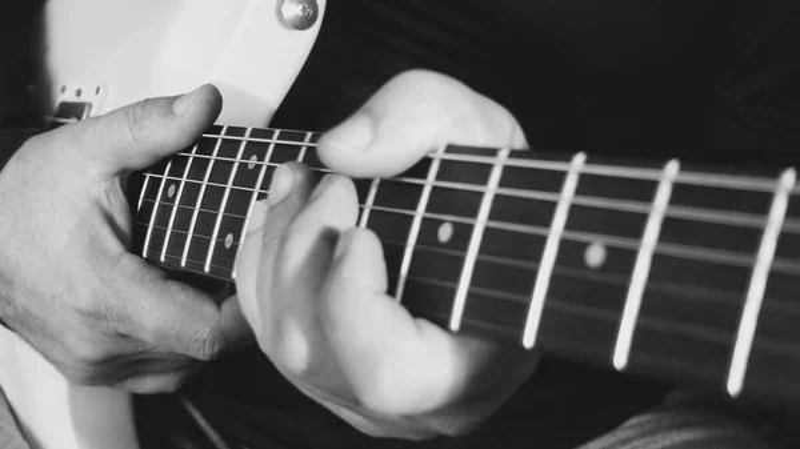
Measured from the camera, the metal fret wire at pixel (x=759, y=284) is 6.8 inches away.
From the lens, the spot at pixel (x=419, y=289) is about 8.4 inches away.
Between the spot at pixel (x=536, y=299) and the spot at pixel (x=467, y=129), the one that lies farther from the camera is the spot at pixel (x=467, y=129).
